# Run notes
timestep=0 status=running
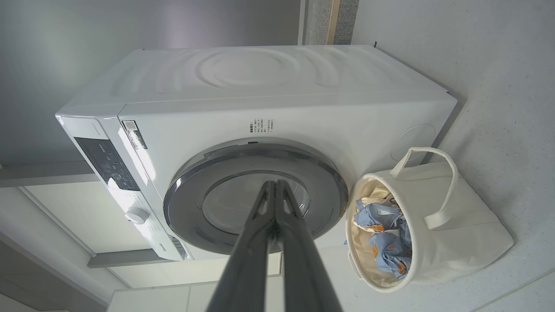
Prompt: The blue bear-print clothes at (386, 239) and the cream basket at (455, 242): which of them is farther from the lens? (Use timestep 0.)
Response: The blue bear-print clothes

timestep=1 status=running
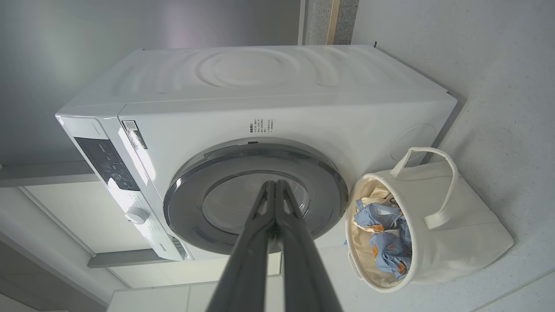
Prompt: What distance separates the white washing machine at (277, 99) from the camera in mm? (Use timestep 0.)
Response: About 433 mm

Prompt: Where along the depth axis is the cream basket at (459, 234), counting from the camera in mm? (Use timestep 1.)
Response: About 370 mm

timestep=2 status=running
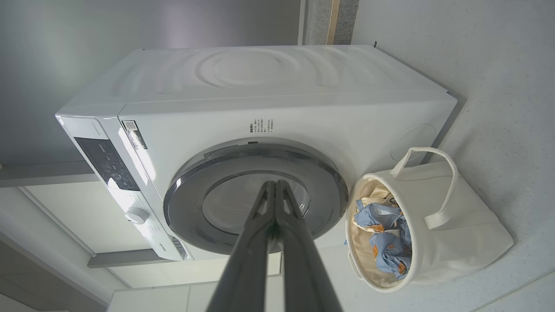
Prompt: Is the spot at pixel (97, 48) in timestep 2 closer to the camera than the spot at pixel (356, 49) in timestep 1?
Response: No

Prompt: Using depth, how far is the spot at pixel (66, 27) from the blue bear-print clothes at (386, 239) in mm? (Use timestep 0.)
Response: About 1601 mm

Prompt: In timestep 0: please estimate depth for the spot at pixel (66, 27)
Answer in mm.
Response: About 989 mm

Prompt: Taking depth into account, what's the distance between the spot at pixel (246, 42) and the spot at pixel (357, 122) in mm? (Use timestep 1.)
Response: About 955 mm

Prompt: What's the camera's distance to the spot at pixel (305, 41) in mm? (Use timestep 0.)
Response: About 1122 mm

